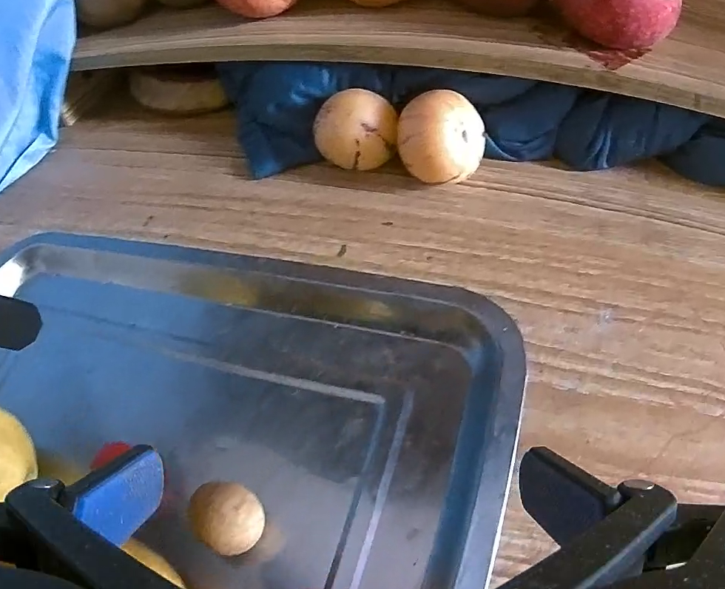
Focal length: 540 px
> Depth of the surface at column 652, row 240 from the viewer?
~27 centimetres
> Can you tell me whether the wooden shelf located at column 409, row 31 or the small brown fruit located at column 226, row 518 is closer to the camera?
the small brown fruit
> If you measured straight from the wooden shelf located at column 409, row 31 to the small brown fruit located at column 226, row 518 with a ruler, what would you get?
~26 centimetres
> Tell me the distance between the camera and the surface at column 345, row 396.
~23 centimetres
> Now determine: the surface at column 622, row 458 or the surface at column 453, row 345, which is farther from the camera?
the surface at column 453, row 345
> The surface at column 665, row 428 — depth?
~20 centimetres
